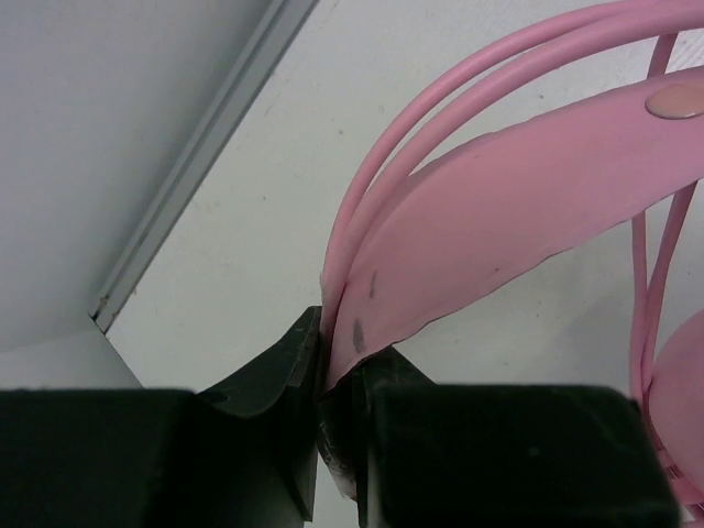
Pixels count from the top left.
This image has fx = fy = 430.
Query: Say the depth of the surface at (0, 184). I need it in cm. Format: JSON
Result: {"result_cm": 39.7}
Query: For this image, is the flat pink headband at (516, 209) less than 4 centimeters away from the camera? Format: JSON
Result: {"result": false}
Query: Compute the depth of the surface at (271, 323) in camera coordinates. I need it in cm. Format: JSON
Result: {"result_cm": 45.8}
Query: Estimate the distance between the camera and the surface at (165, 380). I need it in cm. Format: JSON
Result: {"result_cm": 53.3}
Query: How far from the camera would you say the surface at (309, 327) is in cm? Format: JSON
Result: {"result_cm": 12.1}
